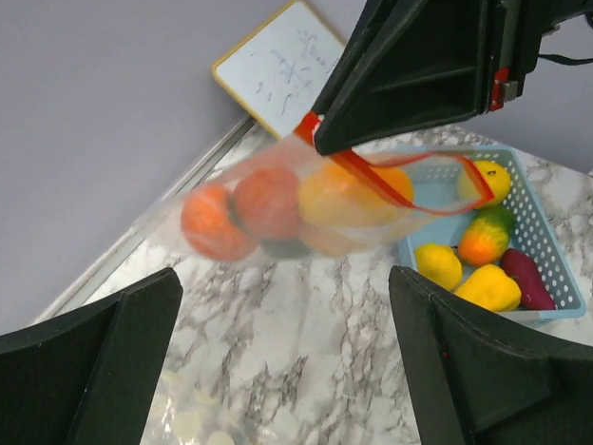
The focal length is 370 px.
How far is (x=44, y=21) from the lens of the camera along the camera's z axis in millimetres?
395

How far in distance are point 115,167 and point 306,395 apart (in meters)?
0.425

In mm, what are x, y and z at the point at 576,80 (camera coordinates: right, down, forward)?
(480, -244, 630)

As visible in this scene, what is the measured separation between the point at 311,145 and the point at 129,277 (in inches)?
19.22

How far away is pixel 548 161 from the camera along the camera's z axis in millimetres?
754

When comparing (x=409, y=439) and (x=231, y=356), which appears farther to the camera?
(x=231, y=356)

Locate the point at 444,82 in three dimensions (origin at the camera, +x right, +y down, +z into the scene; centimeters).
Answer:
(7.2, -6.8, 18.1)

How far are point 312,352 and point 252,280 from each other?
5.54 inches

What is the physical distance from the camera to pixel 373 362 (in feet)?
1.651

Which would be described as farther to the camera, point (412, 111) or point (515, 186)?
point (515, 186)

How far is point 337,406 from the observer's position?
1.552ft

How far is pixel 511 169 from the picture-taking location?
1.980 feet

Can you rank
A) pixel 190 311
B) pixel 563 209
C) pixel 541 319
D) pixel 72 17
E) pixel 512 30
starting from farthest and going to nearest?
pixel 563 209
pixel 190 311
pixel 541 319
pixel 72 17
pixel 512 30

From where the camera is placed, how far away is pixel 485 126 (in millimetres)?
775

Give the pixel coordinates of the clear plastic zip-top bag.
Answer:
(298,202)

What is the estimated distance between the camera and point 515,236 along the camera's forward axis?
1.930 feet

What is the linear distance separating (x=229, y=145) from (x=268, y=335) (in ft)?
1.266

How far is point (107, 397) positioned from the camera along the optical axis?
9.2 cm
